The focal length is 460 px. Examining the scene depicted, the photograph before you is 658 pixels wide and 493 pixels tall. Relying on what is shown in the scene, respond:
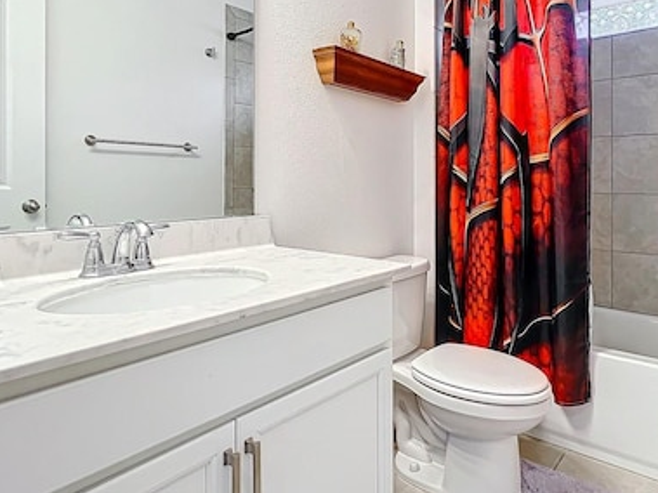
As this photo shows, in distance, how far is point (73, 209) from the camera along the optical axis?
3.71 feet

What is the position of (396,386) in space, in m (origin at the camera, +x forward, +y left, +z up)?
(1.77, -0.26, -0.50)

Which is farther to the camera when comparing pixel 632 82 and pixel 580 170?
pixel 632 82

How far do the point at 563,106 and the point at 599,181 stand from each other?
87cm

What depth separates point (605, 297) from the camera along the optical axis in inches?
86.5

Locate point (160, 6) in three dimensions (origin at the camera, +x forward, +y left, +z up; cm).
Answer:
(124, 44, 64)

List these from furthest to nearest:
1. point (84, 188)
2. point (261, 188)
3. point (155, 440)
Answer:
point (261, 188) → point (84, 188) → point (155, 440)

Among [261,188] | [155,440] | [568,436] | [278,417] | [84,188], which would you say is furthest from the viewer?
[568,436]

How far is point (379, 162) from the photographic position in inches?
73.3

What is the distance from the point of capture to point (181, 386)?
0.76m

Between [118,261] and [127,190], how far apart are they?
0.19 metres

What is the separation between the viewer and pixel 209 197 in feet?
4.44

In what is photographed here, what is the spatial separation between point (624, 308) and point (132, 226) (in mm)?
2168

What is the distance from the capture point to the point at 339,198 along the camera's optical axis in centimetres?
170

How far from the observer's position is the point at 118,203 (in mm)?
1200

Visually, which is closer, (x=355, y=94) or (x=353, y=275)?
(x=353, y=275)

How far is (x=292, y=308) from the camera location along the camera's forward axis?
897 millimetres

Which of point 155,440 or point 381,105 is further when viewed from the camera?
point 381,105

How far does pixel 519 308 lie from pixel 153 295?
1250 millimetres

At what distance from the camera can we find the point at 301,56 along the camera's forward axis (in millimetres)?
1509

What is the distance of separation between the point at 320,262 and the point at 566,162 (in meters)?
0.98

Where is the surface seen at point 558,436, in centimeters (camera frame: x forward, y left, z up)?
(177, -89, -72)

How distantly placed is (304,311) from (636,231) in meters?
1.93
